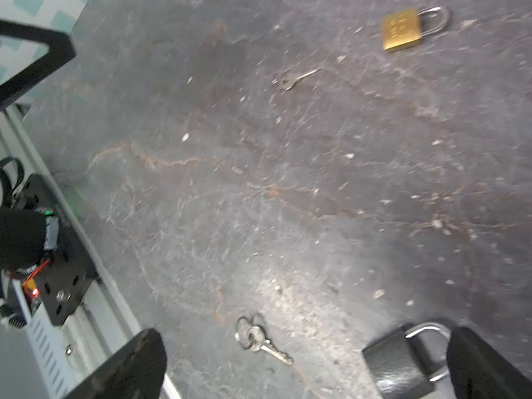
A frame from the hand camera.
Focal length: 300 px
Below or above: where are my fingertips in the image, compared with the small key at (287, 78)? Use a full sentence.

The fingertips appear below the small key at (287, 78) in the image.

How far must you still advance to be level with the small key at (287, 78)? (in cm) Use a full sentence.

The approach-axis offset between the TCP and the small key at (287, 78) is 20.5 centimeters.

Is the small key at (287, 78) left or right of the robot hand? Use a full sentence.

For alignment with the small key at (287, 78), the direction of travel is left.

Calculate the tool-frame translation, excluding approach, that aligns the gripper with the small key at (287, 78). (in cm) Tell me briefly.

It's 1.2 centimeters left and 4.1 centimeters up.

